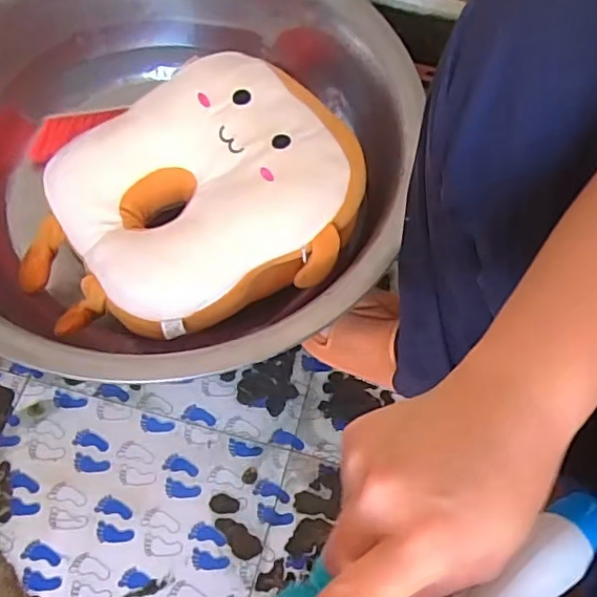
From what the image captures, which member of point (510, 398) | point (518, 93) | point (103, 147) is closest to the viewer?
point (510, 398)

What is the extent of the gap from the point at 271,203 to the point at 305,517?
32.2 centimetres

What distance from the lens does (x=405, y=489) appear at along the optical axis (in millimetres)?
209

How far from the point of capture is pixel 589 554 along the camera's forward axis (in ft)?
0.853

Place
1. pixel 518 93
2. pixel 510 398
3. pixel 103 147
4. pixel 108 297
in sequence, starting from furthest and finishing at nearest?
1. pixel 103 147
2. pixel 108 297
3. pixel 518 93
4. pixel 510 398

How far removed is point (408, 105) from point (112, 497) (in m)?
0.520

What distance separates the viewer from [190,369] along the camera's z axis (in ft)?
1.706

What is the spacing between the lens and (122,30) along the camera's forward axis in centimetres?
83.6

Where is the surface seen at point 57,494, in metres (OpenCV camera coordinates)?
(-0.251, 0.205, 0.602)

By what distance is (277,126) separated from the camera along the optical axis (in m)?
0.632

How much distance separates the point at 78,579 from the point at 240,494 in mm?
178

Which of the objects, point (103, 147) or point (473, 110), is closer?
point (473, 110)

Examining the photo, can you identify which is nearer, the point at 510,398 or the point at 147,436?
the point at 510,398

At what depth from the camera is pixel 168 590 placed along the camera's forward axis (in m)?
0.558

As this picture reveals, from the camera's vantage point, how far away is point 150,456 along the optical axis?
628 mm

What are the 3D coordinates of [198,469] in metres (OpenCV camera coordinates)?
(-0.107, 0.185, 0.624)

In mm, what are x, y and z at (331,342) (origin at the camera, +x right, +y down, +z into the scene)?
(36, 51, 666)

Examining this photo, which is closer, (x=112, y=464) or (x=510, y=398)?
(x=510, y=398)

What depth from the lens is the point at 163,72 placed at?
855mm

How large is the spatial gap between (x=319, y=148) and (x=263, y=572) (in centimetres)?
42.8

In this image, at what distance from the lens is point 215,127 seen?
64.7cm

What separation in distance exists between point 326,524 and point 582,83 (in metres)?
0.453

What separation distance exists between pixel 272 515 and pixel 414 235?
0.317 metres
